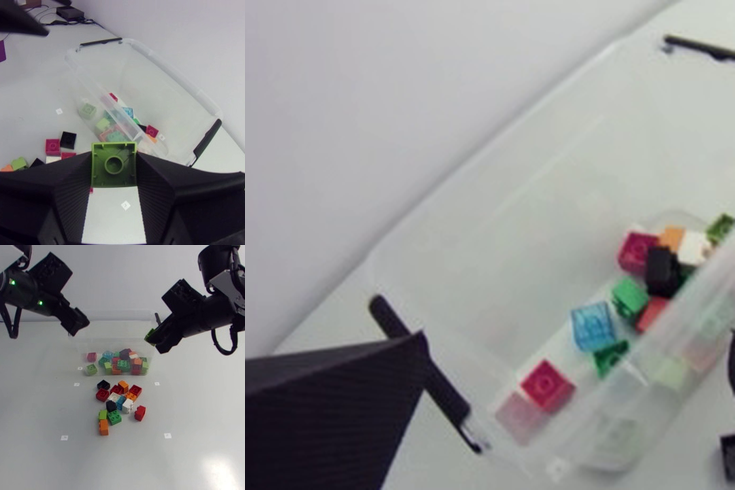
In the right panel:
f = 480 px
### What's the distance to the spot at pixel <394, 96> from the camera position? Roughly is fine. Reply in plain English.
That's 56 cm.

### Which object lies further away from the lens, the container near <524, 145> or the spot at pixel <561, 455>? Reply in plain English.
I'd go with the container near <524, 145>.

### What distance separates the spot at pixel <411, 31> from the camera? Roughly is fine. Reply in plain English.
The camera is 53 cm from the spot at pixel <411, 31>.

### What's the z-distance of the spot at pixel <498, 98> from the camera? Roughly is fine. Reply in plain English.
64 cm from the camera.

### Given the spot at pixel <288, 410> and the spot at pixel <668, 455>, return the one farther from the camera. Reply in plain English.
It would be the spot at pixel <668, 455>.

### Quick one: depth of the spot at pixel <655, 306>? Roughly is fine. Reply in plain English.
Approximately 36 cm.

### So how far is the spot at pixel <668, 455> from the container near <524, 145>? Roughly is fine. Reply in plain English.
roughly 25 cm

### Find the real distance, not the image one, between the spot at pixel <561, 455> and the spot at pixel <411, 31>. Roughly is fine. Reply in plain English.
~50 cm

